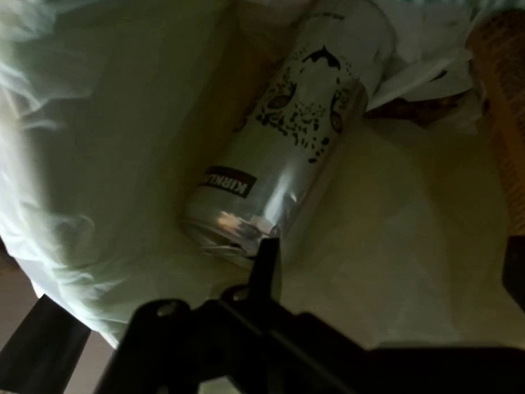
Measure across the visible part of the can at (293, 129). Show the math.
Actual size ≈ 4.4 cm
Edges: (253, 104), (330, 153)
Size in pixels = √((330 - 253)² + (153 - 104)²) = 91 px
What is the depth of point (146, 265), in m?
0.164
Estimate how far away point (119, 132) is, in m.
0.145
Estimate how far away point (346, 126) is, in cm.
21.4
